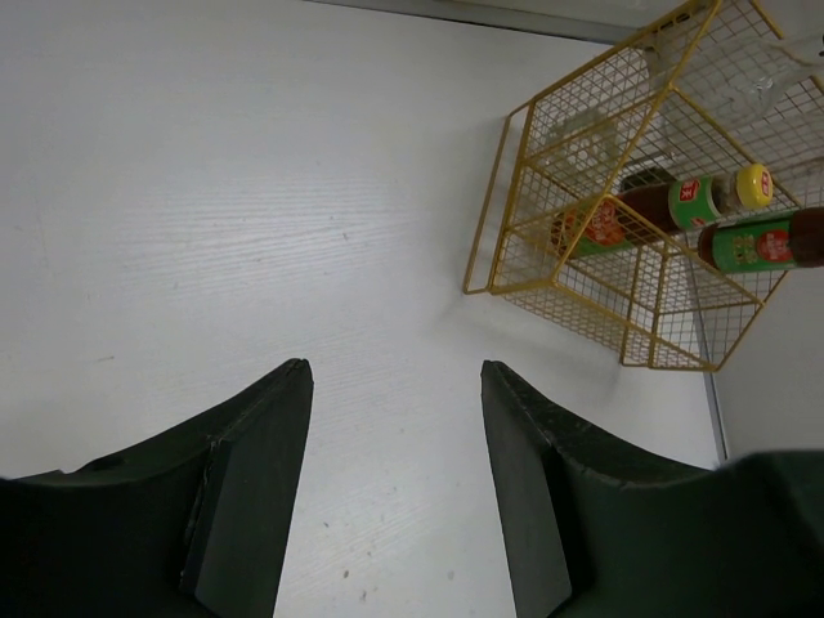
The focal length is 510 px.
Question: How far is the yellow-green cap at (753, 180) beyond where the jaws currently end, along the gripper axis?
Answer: 8.9 inches.

